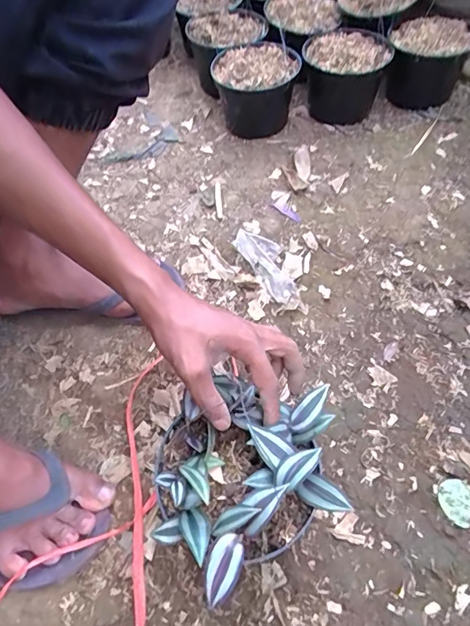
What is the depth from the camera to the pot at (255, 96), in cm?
79.4
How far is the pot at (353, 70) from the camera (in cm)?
78.8
